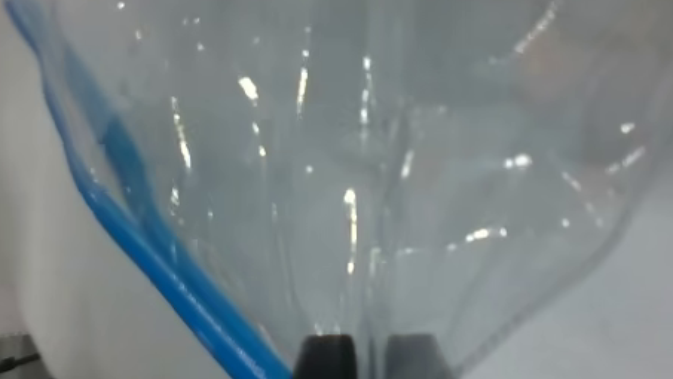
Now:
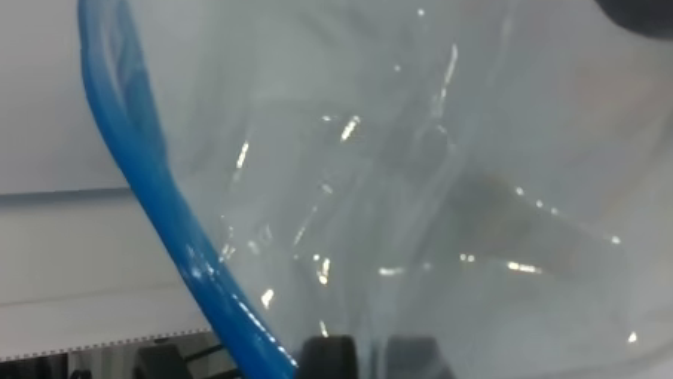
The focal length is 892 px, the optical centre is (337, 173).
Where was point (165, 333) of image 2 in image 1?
out of view
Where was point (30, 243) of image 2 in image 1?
out of view
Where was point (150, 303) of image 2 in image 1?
out of view
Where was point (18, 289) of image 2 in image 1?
out of view
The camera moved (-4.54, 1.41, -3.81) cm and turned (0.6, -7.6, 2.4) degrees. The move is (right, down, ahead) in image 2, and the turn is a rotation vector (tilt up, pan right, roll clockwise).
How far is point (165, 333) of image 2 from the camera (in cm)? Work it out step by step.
Same point in image 1: out of view, so can't triangulate
Depth ≈ 155.3 cm
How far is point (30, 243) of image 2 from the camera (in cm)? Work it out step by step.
Same point in image 1: out of view, so can't triangulate
Depth ≈ 138.2 cm
